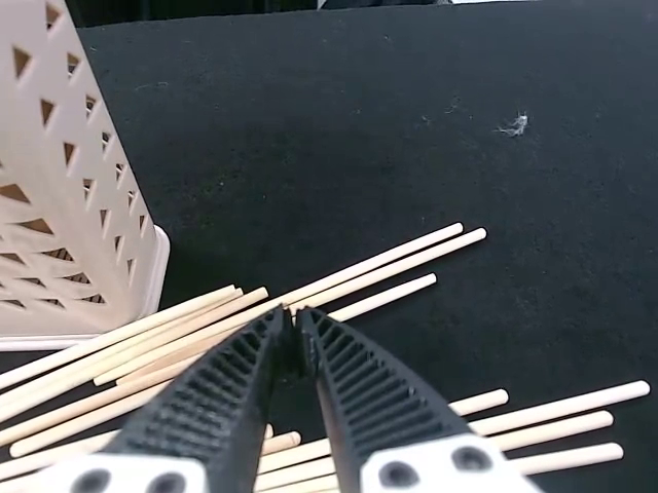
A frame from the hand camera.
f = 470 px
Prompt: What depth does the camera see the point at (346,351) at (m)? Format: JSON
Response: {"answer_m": 0.111}

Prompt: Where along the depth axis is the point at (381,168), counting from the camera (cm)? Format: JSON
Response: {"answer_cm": 27.6}

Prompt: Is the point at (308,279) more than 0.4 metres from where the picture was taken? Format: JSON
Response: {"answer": false}

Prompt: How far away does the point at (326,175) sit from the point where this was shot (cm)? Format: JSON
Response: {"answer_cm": 27.5}

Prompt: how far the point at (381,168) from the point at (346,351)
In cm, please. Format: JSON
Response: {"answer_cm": 18.1}

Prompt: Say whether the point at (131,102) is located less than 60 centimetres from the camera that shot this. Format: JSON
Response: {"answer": true}

